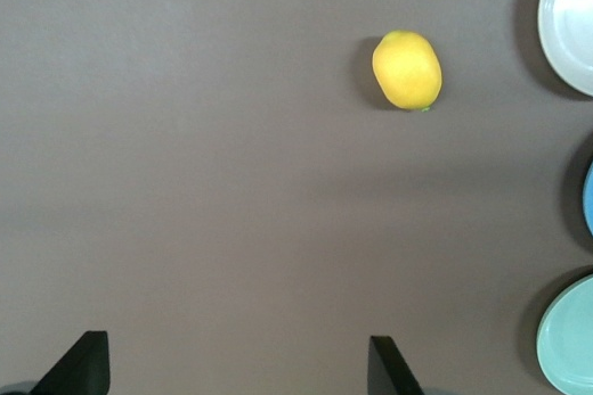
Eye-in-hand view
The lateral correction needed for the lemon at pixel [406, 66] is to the right.
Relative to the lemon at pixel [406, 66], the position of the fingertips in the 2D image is lower.
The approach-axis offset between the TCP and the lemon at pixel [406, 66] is 29 centimeters.
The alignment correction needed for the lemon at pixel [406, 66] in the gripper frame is 15 centimeters to the right and 16 centimeters up.
